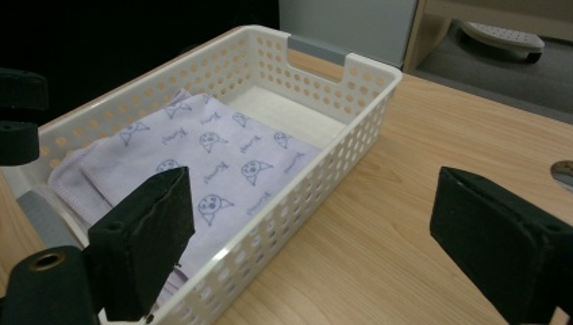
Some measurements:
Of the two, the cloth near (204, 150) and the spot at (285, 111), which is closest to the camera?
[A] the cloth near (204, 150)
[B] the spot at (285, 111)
A
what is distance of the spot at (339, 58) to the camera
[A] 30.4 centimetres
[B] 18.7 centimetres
A
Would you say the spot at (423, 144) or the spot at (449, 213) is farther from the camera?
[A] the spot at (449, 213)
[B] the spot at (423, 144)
B
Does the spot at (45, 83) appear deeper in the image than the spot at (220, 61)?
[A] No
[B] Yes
A
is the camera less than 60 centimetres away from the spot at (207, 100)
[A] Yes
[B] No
A
